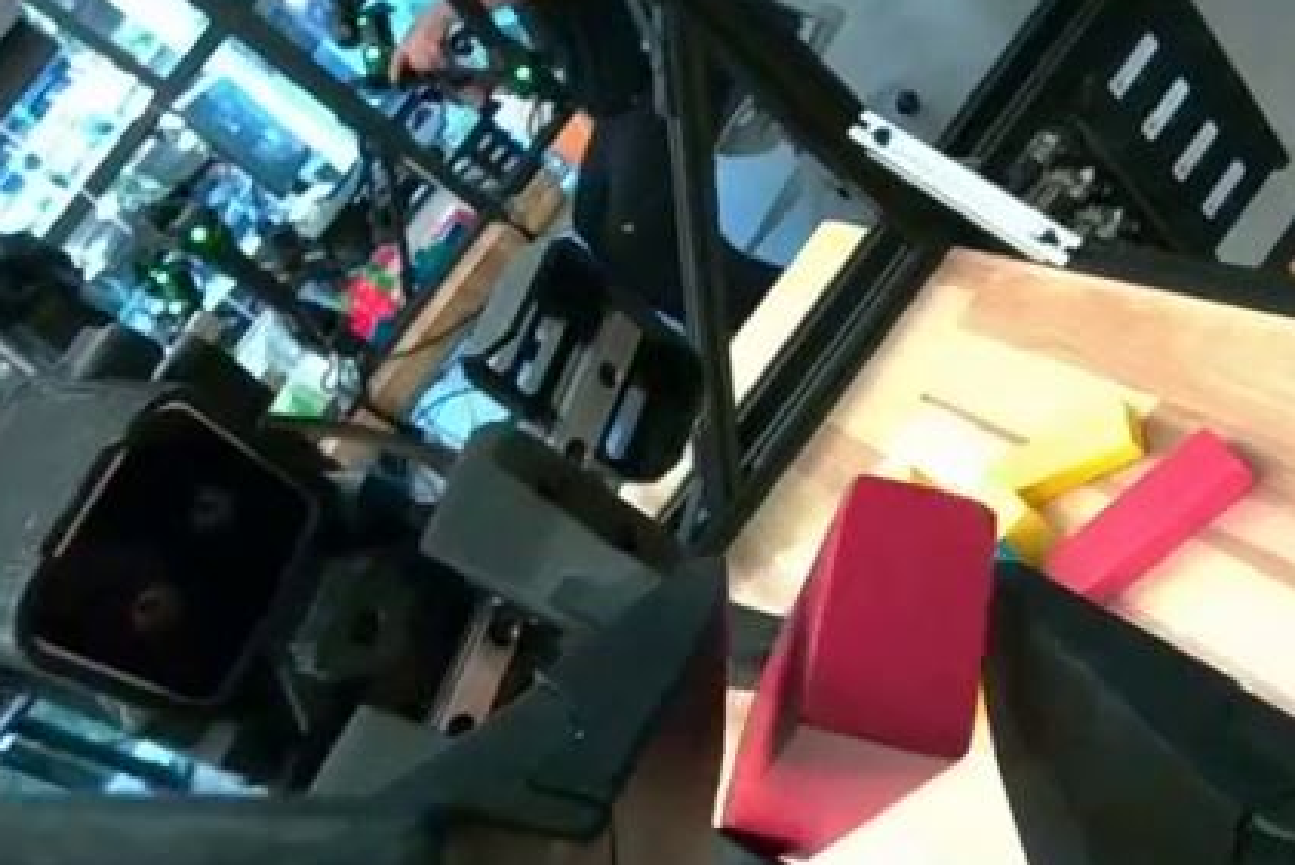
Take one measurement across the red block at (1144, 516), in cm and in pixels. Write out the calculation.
Actual span ≈ 3.1 cm
Edge pixels: (1123, 490), (1172, 550)
Span in pixels = sqrt((1172 - 1123)^2 + (550 - 490)^2) = 77 px
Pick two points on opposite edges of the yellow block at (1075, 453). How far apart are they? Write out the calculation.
Actual span ≈ 6.5 cm
Edge pixels: (1004, 489), (1136, 423)
Span in pixels = sqrt((1136 - 1004)^2 + (489 - 423)^2) = 148 px
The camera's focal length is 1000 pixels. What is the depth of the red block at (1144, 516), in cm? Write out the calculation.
Distance from the camera = focal length * actual span / span in pixels = 1000 * 3.1 / 77 = 40.3 cm
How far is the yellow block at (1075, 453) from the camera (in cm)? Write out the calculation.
Distance from the camera = focal length * actual span / span in pixels = 1000 * 6.5 / 148 = 43.9 cm
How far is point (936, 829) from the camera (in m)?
0.414
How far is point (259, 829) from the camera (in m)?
0.035
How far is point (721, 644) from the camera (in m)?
0.088
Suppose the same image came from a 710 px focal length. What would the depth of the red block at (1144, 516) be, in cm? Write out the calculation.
Distance from the camera = focal length * actual span / span in pixels = 710 * 3.1 / 77 = 28.6 cm
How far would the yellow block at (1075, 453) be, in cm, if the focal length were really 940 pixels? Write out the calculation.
Distance from the camera = focal length * actual span / span in pixels = 940 * 6.5 / 148 = 41.3 cm
